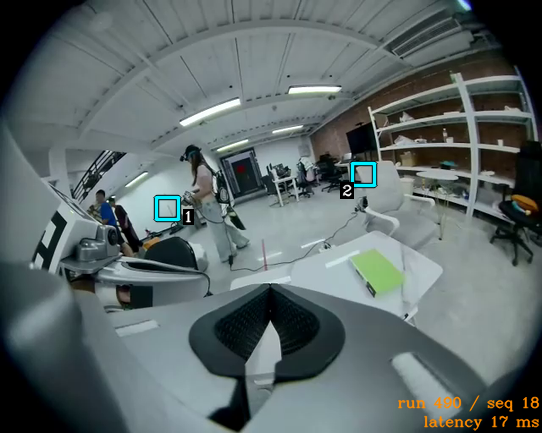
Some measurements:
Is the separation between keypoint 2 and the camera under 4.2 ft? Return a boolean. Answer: true
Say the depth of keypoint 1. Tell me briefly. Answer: Looks like 13.0 ft.
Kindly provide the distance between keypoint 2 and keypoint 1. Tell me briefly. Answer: 18.1 ft
